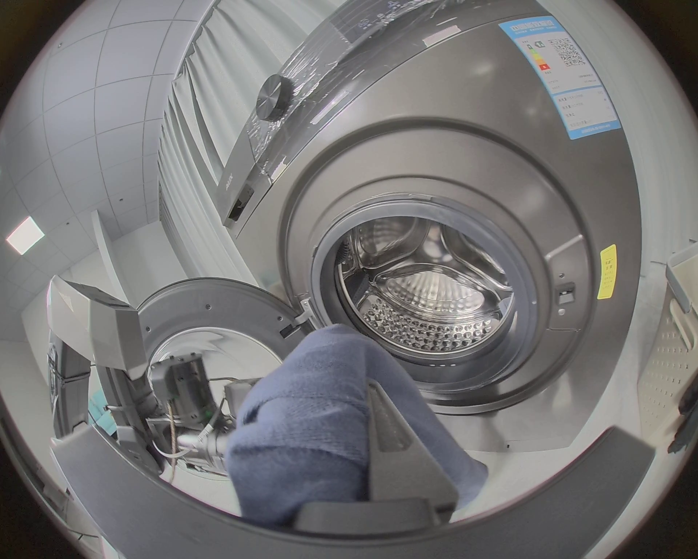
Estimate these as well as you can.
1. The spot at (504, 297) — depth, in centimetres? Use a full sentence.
The z-distance from the camera to the spot at (504, 297) is 41.2 cm.
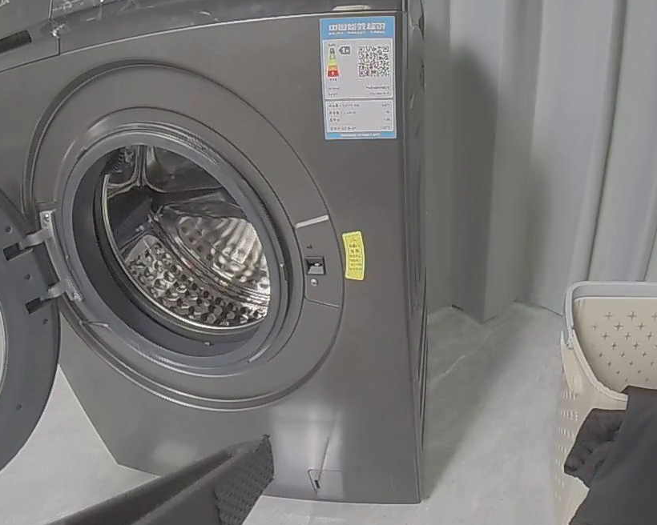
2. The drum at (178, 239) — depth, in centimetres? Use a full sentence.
The z-distance from the camera to the drum at (178, 239) is 85.8 cm.
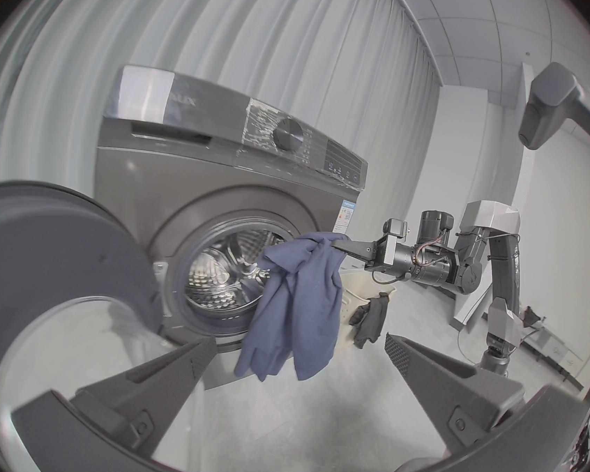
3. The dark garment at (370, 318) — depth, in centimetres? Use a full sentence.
The z-distance from the camera to the dark garment at (370, 318) is 70.9 cm.
